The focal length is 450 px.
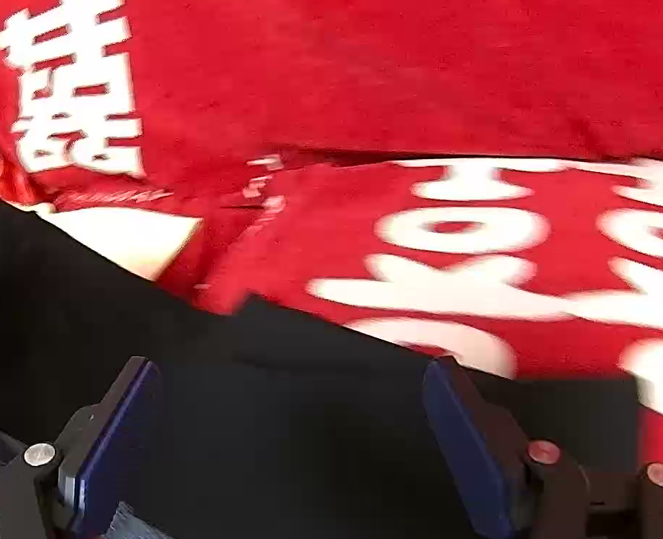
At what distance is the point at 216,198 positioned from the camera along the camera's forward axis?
55.1cm

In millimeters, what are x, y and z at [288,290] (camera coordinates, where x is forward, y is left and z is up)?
(362, 35, -17)

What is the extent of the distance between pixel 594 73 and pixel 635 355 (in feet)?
0.77

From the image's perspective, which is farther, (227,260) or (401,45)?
(227,260)

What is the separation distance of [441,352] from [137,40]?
1.718 ft

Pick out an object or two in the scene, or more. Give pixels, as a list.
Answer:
- black pants (302, 428)

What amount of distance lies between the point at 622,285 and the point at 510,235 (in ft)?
0.34

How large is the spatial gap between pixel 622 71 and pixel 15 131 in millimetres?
923

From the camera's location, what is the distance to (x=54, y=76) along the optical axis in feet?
1.85

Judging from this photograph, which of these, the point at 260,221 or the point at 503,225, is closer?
the point at 503,225

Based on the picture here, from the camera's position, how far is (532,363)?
24.2 cm

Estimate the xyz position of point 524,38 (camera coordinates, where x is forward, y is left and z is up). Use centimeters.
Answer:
(31.2, -16.8, 19.0)

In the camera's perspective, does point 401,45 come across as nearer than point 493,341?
No

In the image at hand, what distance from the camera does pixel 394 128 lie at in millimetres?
421

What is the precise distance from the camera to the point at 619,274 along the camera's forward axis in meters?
0.27

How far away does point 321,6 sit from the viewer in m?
0.37

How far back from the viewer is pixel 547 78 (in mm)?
324

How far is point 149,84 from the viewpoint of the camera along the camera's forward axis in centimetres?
50.8
